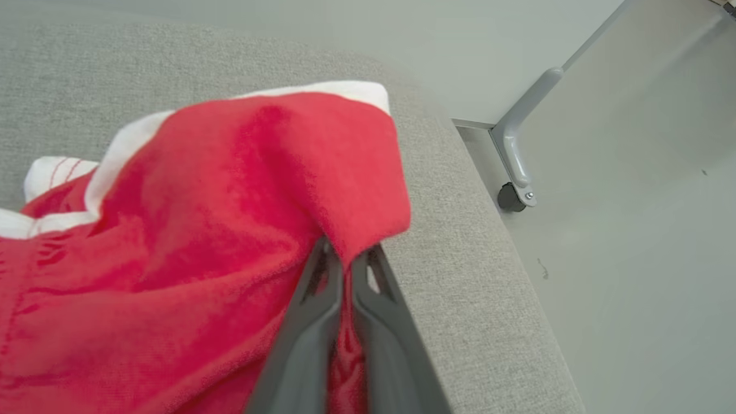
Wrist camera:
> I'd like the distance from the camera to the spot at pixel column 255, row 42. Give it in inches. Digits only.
11.7
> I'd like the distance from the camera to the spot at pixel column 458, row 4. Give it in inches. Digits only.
24.8
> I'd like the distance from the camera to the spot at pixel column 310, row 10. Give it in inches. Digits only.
22.6
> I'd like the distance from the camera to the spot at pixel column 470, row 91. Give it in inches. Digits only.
31.6
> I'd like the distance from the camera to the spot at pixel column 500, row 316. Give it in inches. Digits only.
10.0
